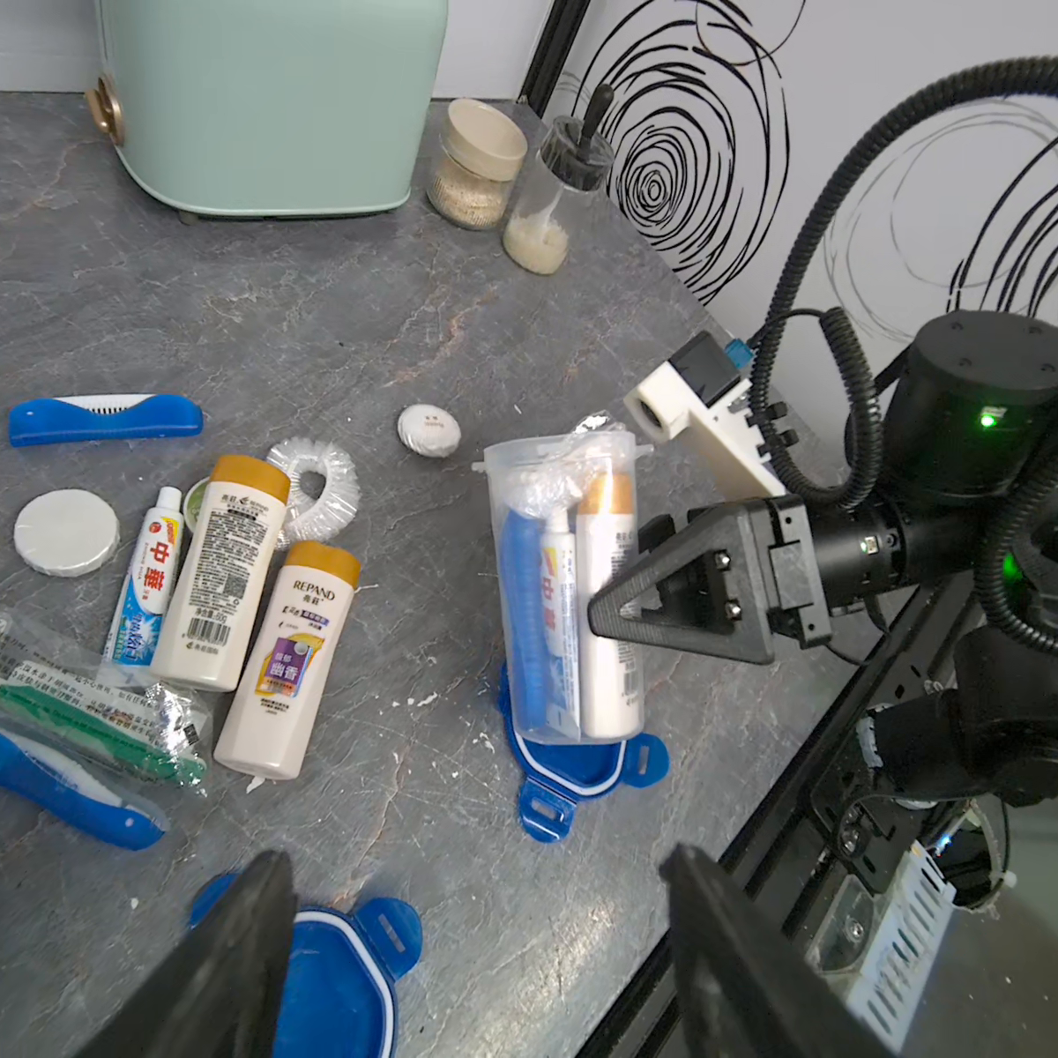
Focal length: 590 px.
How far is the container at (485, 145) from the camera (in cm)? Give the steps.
Real size ~ 7.2 cm
Edges: (440, 154), (515, 179)
Size in pixels = sqrt((515 - 440)**2 + (179 - 154)**2) = 79 px
Distance = focal length * real size / size in pixels = 590 * 7.2 / 79 = 53.8 cm
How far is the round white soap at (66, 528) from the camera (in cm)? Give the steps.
Real size ~ 4.5 cm
Edges: (66, 489), (66, 576)
Size in pixels = 576 - 489 = 87 px
Distance = focal length * real size / size in pixels = 590 * 4.5 / 87 = 30.5 cm
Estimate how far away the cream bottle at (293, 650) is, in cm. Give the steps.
Real size ~ 11.7 cm
Edges: (252, 775), (328, 547)
Size in pixels = sqrt((328 - 252)**2 + (775 - 547)**2) = 240 px
Distance = focal length * real size / size in pixels = 590 * 11.7 / 240 = 28.8 cm
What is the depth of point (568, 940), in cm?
31.0
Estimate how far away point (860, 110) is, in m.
0.568
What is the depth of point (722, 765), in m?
0.396
